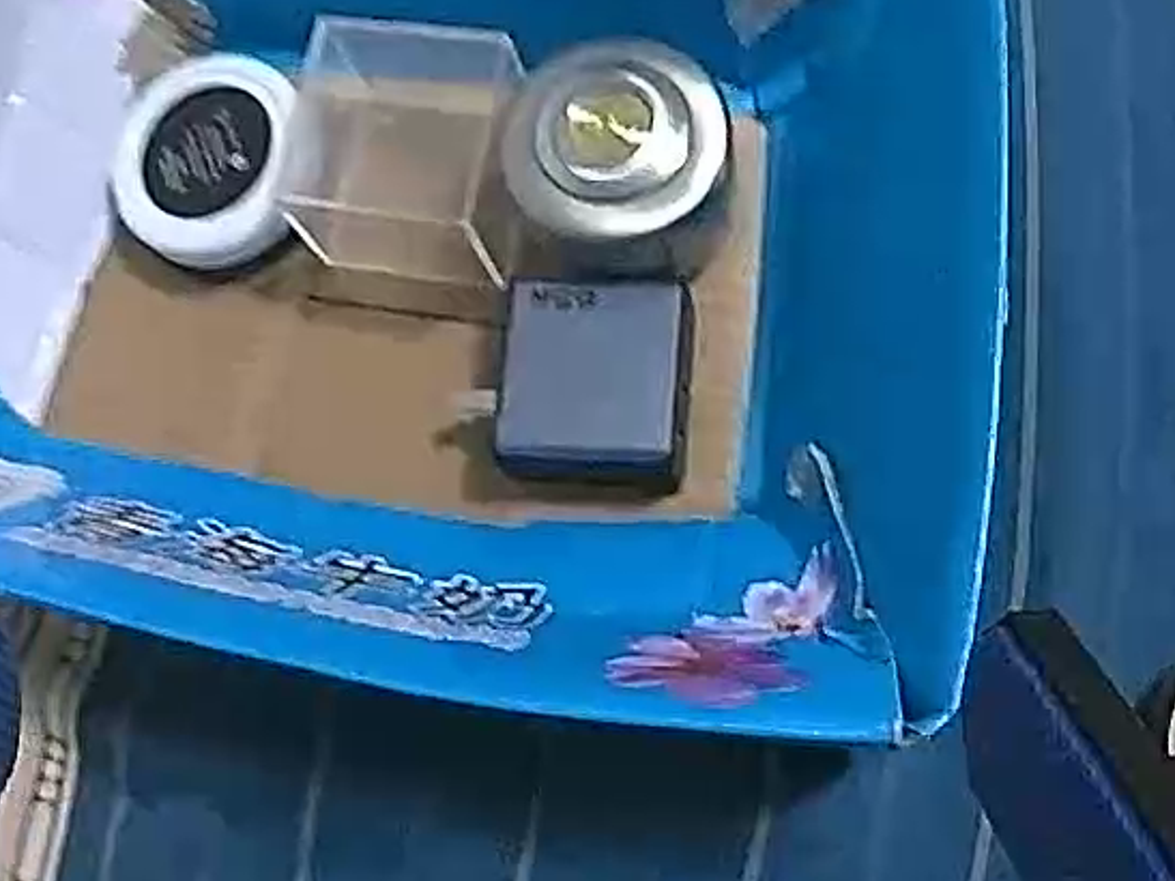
Can you estimate how wide the round silver metal container actually is? Measure in centimeters.
Answer:
Roughly 6.6 cm
How far does the round silver metal container lie from the point of view of this shot? Measure in centimeters.
Answer:
Roughly 37.9 cm
